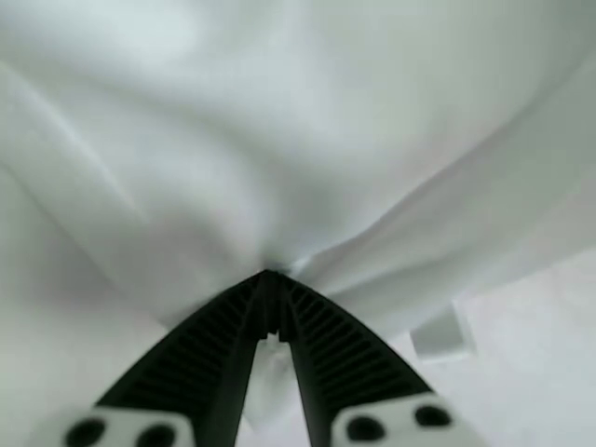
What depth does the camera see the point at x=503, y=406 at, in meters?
0.146 meters

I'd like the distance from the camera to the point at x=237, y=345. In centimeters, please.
11.4 centimeters

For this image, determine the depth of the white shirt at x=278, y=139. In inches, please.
5.2 inches

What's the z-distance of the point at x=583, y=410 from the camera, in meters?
0.150 meters

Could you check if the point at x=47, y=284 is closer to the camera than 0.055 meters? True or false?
false

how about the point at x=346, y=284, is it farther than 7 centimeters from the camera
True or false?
true

